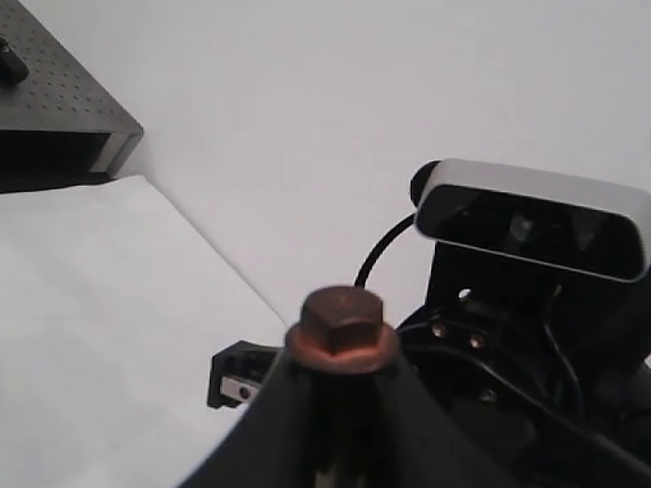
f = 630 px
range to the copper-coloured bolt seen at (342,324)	10 cm.
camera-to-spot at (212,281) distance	81 cm.
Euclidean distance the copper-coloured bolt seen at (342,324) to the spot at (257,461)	3 cm.
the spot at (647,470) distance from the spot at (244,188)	70 cm.
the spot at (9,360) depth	52 cm.
